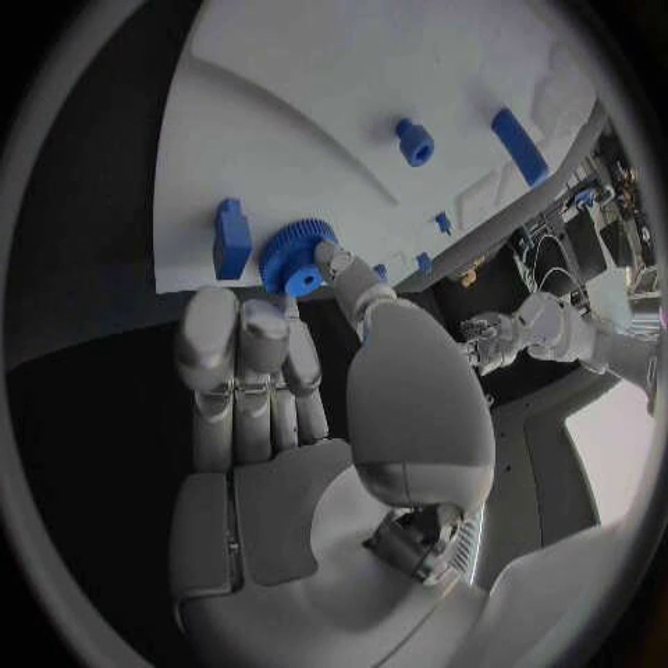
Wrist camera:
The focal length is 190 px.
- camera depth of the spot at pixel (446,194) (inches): 5.3
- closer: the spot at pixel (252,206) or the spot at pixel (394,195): spot at pixel (252,206)
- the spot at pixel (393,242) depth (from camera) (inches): 7.6
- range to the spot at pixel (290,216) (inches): 4.0
